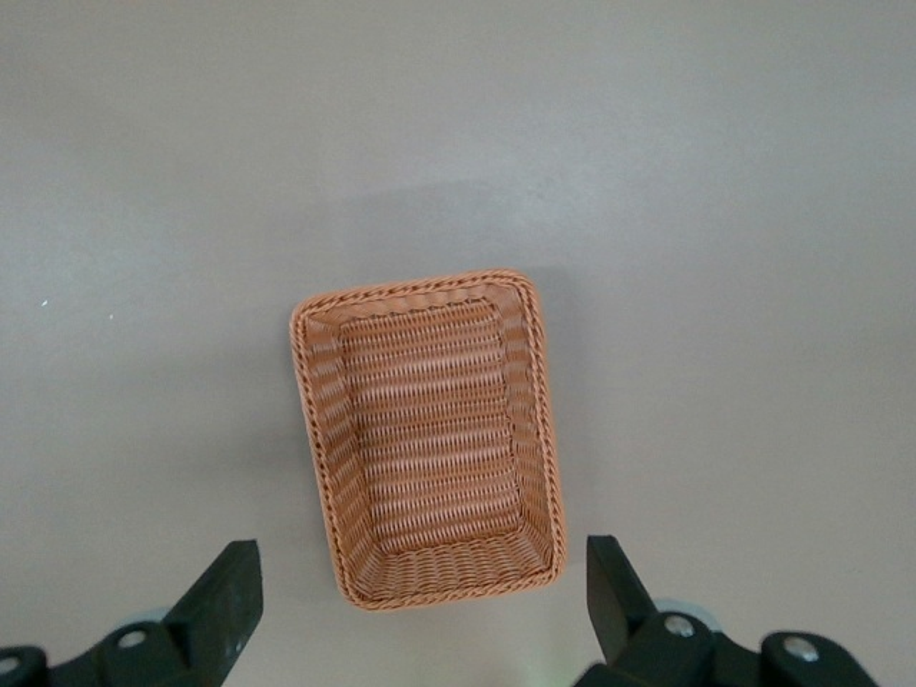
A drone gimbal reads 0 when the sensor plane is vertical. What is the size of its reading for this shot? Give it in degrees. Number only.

82

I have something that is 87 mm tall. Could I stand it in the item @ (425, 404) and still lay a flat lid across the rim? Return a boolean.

False

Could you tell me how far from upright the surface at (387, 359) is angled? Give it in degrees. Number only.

89

